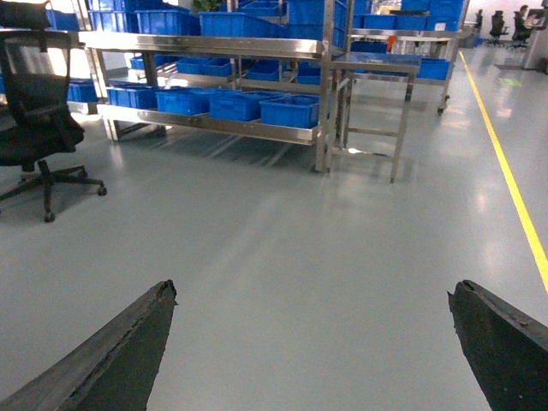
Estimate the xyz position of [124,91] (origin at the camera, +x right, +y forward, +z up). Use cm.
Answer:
(-124.0, 273.2, 97.7)

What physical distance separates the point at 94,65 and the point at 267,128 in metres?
1.614

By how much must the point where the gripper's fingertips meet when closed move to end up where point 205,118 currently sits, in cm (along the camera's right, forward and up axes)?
(-56.6, 245.5, 72.9)

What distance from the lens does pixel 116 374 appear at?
0.070 m

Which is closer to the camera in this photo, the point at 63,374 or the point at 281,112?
the point at 63,374

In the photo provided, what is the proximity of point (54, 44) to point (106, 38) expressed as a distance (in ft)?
2.021

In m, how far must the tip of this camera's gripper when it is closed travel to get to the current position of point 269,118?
2.399

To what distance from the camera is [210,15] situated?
2223 mm

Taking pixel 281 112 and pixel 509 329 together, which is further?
pixel 281 112

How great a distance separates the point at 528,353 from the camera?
0.073m

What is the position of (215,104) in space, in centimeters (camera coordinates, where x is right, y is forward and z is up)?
(-47.9, 254.6, 80.6)

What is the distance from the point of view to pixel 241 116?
251.2 centimetres

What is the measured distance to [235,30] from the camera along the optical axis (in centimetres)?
223.3

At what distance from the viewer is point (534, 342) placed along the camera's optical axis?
0.073 m

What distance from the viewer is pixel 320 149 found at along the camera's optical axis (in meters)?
2.493

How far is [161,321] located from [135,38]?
112.67 inches

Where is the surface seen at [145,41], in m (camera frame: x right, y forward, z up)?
(-0.959, 2.433, 1.225)

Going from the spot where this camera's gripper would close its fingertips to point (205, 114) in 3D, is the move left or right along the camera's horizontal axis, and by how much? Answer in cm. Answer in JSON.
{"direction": "left", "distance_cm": 58.2}

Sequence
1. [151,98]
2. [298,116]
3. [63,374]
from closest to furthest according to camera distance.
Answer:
[63,374]
[298,116]
[151,98]

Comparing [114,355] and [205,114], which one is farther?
[205,114]

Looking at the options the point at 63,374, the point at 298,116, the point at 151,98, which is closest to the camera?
the point at 63,374

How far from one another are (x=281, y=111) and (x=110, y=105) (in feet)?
5.008

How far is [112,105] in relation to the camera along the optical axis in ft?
9.335

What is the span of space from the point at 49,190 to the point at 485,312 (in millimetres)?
2508

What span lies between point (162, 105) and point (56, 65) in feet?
2.492

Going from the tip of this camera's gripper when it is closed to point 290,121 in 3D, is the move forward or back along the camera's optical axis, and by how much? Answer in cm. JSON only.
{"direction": "forward", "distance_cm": 224.9}

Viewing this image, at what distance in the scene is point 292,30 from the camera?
2523 millimetres
